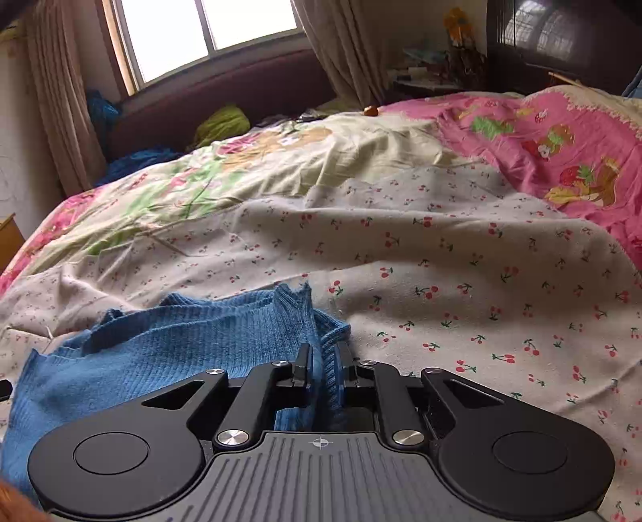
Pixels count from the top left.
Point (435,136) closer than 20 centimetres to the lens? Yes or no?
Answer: No
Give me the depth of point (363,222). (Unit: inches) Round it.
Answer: 11
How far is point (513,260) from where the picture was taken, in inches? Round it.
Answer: 9
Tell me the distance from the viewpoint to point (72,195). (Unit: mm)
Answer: 1641
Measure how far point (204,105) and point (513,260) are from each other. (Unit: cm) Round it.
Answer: 202
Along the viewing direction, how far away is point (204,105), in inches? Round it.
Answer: 64
